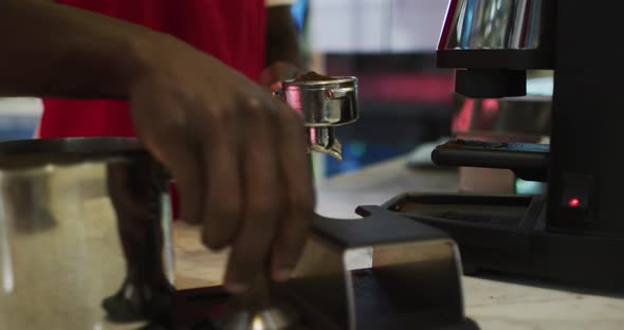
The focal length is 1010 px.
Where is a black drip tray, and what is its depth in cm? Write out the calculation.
Position in the image: (472, 208)
Edge pixels: (383, 206), (539, 211)
Size in pixels = sqrt((539 - 383)^2 + (211 - 206)^2) = 156 px
Physical size ≈ 15.0 cm
Distance = focal length * physical size / size in pixels = 1010 * 15.0 / 156 = 97.1 cm
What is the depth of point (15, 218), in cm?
63.6
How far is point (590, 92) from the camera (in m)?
0.854
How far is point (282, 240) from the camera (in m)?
0.628
